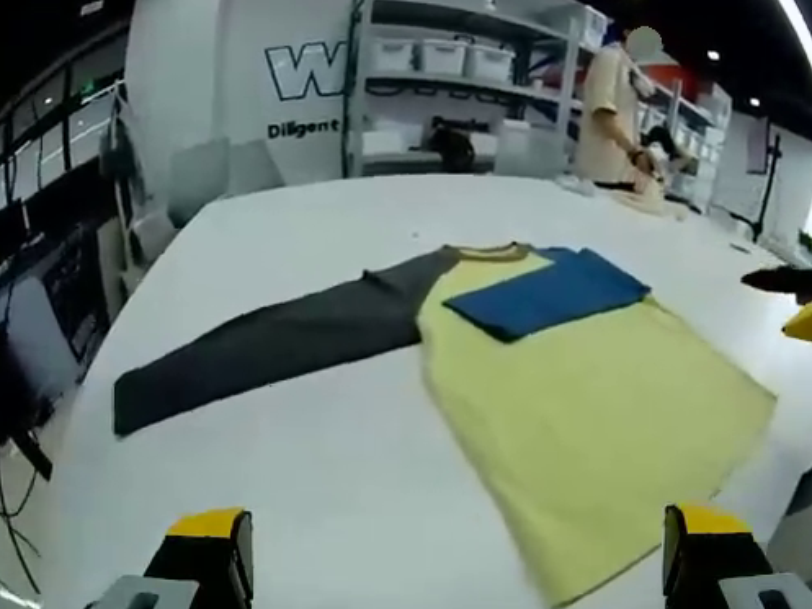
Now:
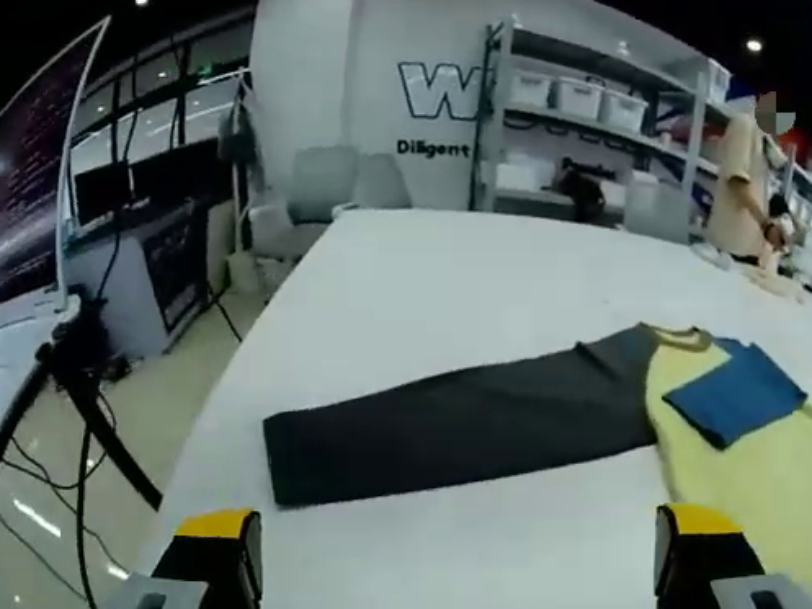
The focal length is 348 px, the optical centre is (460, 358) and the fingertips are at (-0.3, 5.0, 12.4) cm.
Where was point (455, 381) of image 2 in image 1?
[251, 320]
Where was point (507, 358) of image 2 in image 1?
[302, 295]
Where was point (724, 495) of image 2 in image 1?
[505, 383]
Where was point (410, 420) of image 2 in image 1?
[211, 356]
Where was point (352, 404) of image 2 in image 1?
[174, 354]
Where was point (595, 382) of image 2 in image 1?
[373, 300]
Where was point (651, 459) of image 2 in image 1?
[414, 356]
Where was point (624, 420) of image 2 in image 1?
[394, 326]
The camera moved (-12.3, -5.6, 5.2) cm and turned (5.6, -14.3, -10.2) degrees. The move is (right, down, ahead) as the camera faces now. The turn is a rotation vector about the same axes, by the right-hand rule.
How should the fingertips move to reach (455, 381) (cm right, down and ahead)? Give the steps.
Match in image 1: (251, 320)
Lens distortion: too large to triangulate
Depth ≈ 30.3 cm
Right of the camera = (x − centre x) × depth / focal length = (455 − 460) × 30.3 / 348 = -0.4 cm
Down from the camera = (y − centre y) × depth / focal length = (381 − 358) × 30.3 / 348 = 2.0 cm
From the fingertips = (right, down, depth) − fingertips = (-0.4, 2.0, 30.3) − (-0.3, 5.0, 12.4) = (-0.1, -3.0, 17.9) cm
Would closing now pinch that exact spot? no
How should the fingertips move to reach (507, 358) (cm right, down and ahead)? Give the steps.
Match in image 1: (302, 295)
Lens distortion: too large to triangulate
Depth ≈ 35.1 cm
Right of the camera = (x − centre x) × depth / focal length = (507 − 460) × 35.1 / 348 = 4.7 cm
Down from the camera = (y − centre y) × depth / focal length = (358 − 358) × 35.1 / 348 = 0.0 cm
From the fingertips = (right, down, depth) − fingertips = (4.7, 0.0, 35.1) − (-0.3, 5.0, 12.4) = (5.0, -5.0, 22.7) cm
Would closing now pinch that exact spot? no
